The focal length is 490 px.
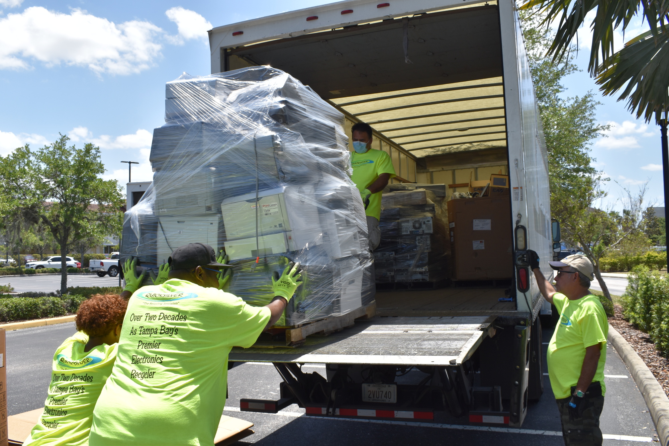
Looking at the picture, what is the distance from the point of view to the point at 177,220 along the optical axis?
11.0ft

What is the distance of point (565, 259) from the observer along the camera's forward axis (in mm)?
3342

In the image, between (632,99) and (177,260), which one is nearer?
(177,260)

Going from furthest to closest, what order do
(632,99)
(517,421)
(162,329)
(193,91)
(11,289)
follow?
(11,289) > (632,99) > (193,91) > (517,421) > (162,329)

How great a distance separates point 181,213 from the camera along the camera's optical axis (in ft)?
11.0

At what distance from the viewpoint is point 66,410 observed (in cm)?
232

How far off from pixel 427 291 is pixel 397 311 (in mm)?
1986

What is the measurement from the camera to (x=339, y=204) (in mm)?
3467

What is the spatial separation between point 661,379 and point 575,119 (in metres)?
14.4

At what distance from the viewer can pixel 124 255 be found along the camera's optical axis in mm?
3604

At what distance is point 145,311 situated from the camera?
205cm

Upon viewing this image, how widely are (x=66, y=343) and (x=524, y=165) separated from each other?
130 inches

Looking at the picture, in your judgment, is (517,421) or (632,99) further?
(632,99)

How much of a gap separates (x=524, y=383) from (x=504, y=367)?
0.82 ft

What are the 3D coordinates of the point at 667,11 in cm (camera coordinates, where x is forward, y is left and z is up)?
(557, -376, 239)

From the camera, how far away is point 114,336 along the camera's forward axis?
2559 millimetres

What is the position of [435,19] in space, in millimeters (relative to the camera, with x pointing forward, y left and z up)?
(4754, -976, 1958)

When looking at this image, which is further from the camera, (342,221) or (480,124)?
(480,124)

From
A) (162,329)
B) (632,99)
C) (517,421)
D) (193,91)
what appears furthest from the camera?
(632,99)

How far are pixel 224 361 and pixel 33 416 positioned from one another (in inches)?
112

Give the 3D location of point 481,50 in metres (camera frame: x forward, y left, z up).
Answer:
(5.66, -1.69, 1.99)

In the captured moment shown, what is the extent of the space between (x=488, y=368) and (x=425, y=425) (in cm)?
158

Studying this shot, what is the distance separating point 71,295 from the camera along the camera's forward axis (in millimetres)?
13000
